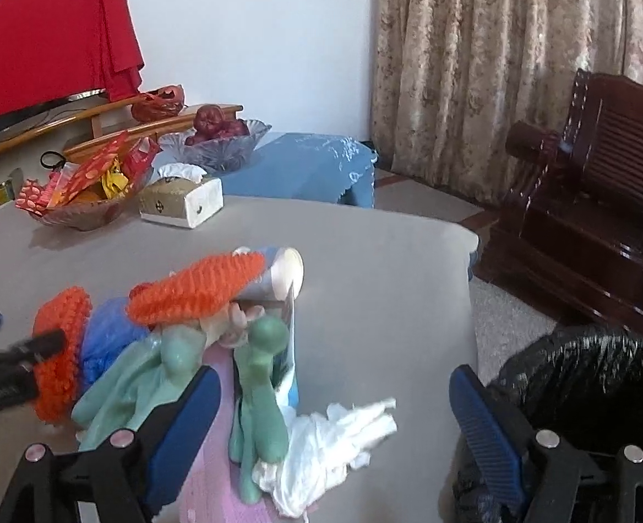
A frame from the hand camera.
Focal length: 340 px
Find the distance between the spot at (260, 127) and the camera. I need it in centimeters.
77.8 cm.
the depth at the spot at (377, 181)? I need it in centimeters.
218.4 cm.
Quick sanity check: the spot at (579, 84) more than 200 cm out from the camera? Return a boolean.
False
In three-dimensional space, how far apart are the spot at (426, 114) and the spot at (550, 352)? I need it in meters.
2.152 m.
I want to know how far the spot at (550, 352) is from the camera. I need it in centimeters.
21.7 cm.
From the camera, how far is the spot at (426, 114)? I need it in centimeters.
202.3 cm.
